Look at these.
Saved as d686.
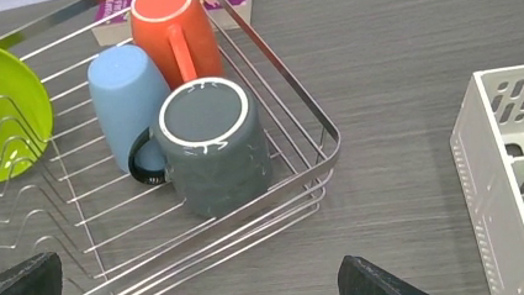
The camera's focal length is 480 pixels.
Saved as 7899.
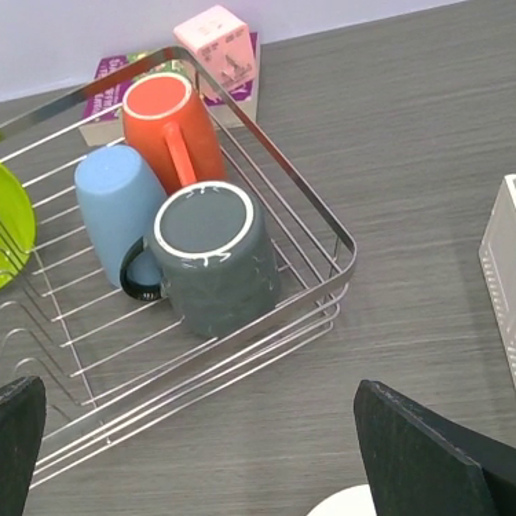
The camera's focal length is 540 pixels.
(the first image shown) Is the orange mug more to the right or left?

left

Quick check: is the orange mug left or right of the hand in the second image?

left

